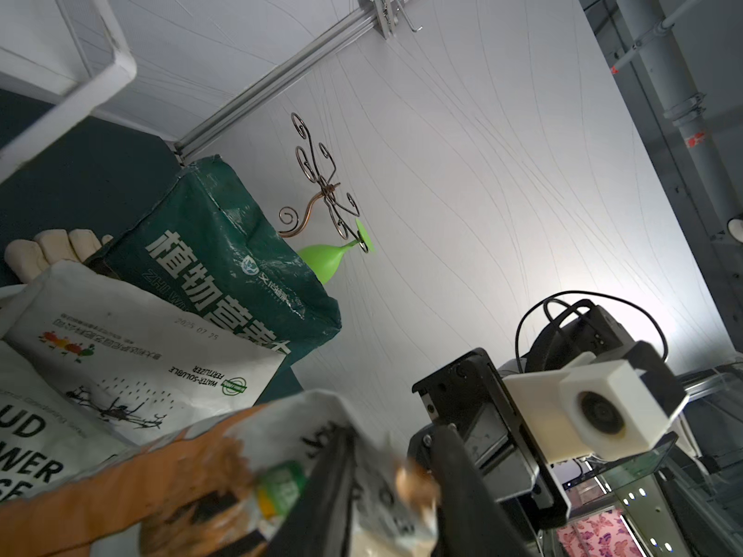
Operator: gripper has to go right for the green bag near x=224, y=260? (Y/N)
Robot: N.
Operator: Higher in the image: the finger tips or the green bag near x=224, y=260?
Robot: The green bag near x=224, y=260.
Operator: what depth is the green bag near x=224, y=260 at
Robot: 28.5cm.
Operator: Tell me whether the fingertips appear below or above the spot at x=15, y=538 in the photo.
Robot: Above.
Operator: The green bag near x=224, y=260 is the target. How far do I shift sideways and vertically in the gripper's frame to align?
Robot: 15.5cm left, then 3.3cm down.
